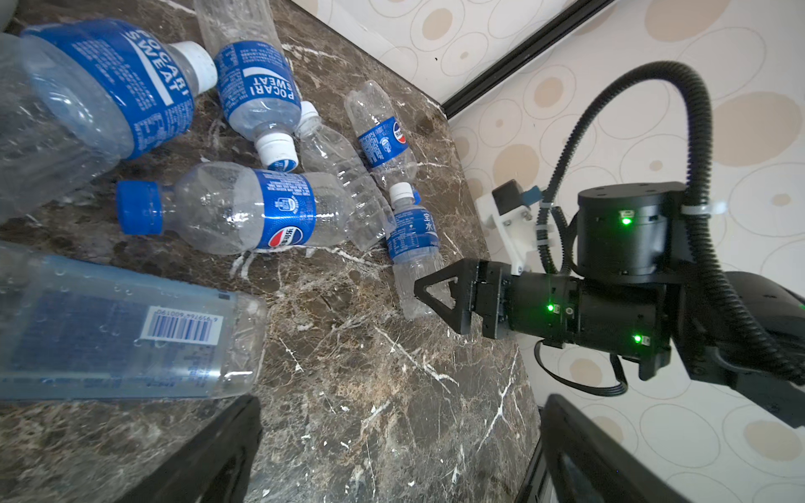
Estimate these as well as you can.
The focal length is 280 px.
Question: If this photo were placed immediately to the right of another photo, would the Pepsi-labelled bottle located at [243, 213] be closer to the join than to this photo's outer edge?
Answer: yes

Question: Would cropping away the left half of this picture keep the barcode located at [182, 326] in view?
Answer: no

